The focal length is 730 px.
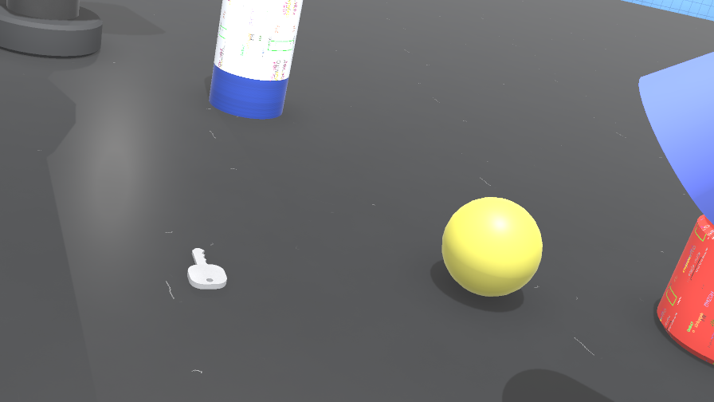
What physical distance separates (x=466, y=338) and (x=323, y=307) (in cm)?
9.0

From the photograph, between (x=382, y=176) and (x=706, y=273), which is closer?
(x=706, y=273)

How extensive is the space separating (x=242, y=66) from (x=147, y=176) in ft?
0.62

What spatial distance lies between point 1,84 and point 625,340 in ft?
1.85

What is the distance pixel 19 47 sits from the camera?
73.5cm

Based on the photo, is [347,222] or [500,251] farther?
[347,222]

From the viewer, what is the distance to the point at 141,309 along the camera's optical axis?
1.308 ft

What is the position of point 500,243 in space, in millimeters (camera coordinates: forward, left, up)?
(457, -90, -27)

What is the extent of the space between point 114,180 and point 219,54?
22.1 cm

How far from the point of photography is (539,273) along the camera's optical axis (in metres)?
0.55

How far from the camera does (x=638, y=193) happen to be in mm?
769

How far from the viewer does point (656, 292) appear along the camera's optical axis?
22.03 inches

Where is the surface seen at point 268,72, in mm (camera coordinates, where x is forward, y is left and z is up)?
(702, 86, 125)

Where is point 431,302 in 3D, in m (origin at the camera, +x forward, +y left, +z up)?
(0.472, -0.049, -0.066)

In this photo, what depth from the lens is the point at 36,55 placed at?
743 mm

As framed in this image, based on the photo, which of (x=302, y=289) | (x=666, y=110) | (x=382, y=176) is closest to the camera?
(x=666, y=110)

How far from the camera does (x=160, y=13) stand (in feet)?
3.40

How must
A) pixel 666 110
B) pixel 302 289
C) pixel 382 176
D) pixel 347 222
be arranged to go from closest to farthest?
pixel 666 110, pixel 302 289, pixel 347 222, pixel 382 176

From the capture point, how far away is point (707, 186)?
27.7 centimetres

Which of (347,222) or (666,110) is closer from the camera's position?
(666,110)

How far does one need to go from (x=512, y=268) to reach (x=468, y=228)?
0.04 meters

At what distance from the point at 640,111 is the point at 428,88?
0.38 m

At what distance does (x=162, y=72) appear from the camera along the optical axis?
0.79 metres
